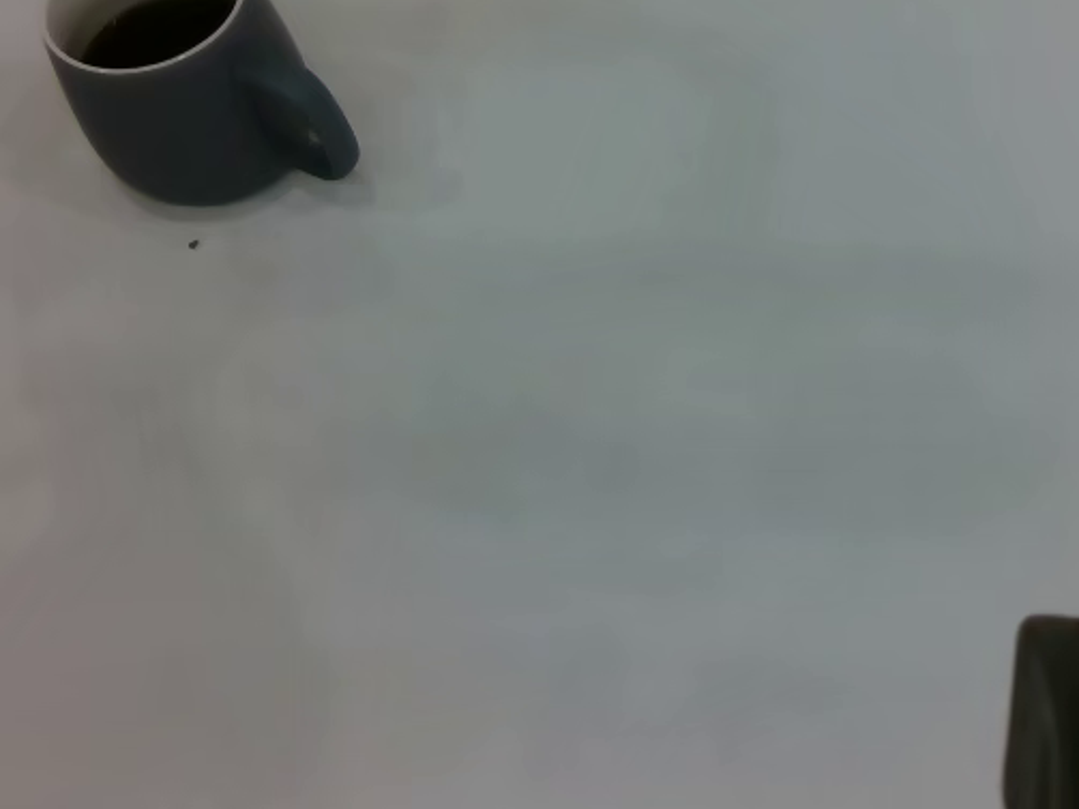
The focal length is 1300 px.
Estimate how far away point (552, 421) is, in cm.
52.6
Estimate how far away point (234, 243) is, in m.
0.568
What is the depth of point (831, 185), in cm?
58.1
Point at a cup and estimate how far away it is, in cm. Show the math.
Location: (183, 114)
Edge pixels: (93, 144), (282, 21)
Span in pixels = sqrt((282 - 93)**2 + (144 - 21)**2) = 225 px
Actual span ~ 9.6 cm
Distance = focal length * actual span / span in pixels = 1300 * 9.6 / 225 = 55.5 cm
